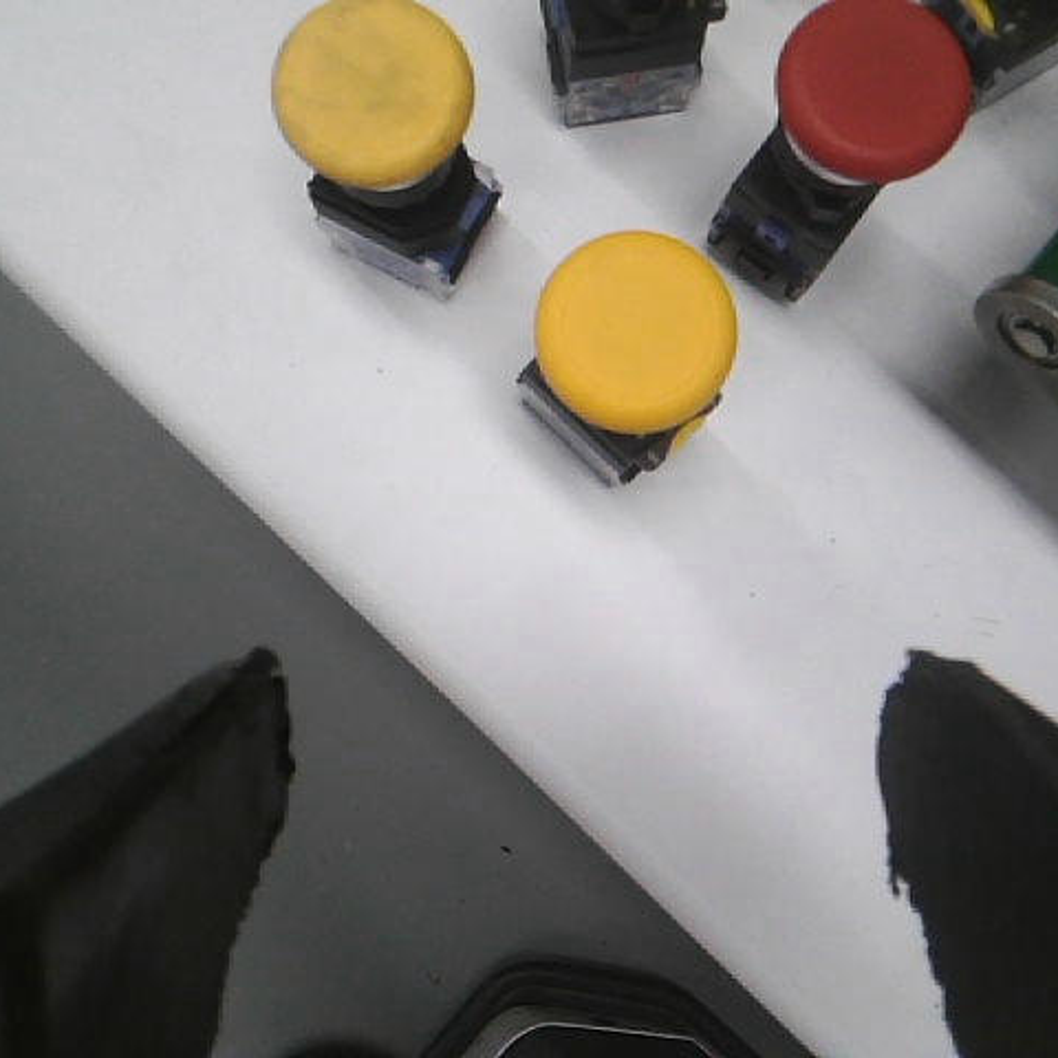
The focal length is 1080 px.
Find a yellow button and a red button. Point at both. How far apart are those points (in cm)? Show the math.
Yellow button: at (375, 87), depth ≈ 20.5 cm
Red button: at (876, 71), depth ≈ 21.1 cm
Difference across the image ≈ 9.6 cm
Depth difference = 21.1 - 20.5 = 0.6 cm
Distance = √(difference across the image² + depth difference²) = √(9.6² + 0.6²) = 9.6 cm
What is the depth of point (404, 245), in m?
0.25
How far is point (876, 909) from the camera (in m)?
0.26
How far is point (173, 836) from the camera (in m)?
0.08
